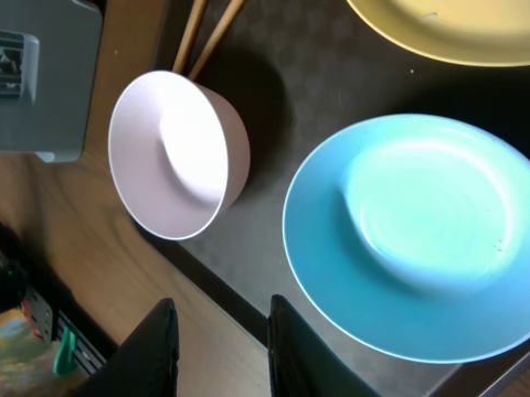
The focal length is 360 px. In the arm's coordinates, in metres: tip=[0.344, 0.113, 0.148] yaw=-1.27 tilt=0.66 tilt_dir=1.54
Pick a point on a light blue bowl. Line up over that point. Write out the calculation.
Light blue bowl: at (428, 237)
Where the gripper would land: (368, 209)
Offset right in the picture ≈ 0.033 m
Offset up in the picture ≈ -0.011 m
Picture right, in the arm's axes = (cos(yaw), sin(yaw)) = (cos(-1.27), sin(-1.27)) = (0.296, -0.955)
Picture up, in the arm's axes = (-sin(yaw), cos(yaw)) = (0.955, 0.296)
Move = offset right * picture right + offset up * picture up = 0.033 * (0.296, -0.955) + (-0.011) * (0.955, 0.296) = (-0.001, -0.035) m
Target = tip + move = (0.344, 0.113) + (-0.001, -0.035) = (0.343, 0.078) m
Length of the move = sqrt((-0.001)^2 + (-0.035)^2) = 0.035 m
Lined up before the move (within 0.02 m)? 0.035 >= 0.02, so no
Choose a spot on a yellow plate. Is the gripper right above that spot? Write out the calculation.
Yellow plate: at (467, 32)
Where the gripper would land: (368, 209)
Offset right in the picture ≈ 0.038 m
Offset up in the picture ≈ 0.095 m
Picture right, in the arm's axes = (cos(yaw), sin(yaw)) = (cos(-1.27), sin(-1.27)) = (0.296, -0.955)
Picture up, in the arm's axes = (-sin(yaw), cos(yaw)) = (0.955, 0.296)
Move = offset right * picture right + offset up * picture up = 0.038 * (0.296, -0.955) + 0.095 * (0.955, 0.296) = (0.102, -0.008) m
Target = tip + move = (0.344, 0.113) + (0.102, -0.008) = (0.446, 0.105) m
Length of the move = sqrt(0.102^2 + (-0.008)^2) = 0.102 m
Lined up (within 0.02 m)? 0.102 >= 0.02, so no
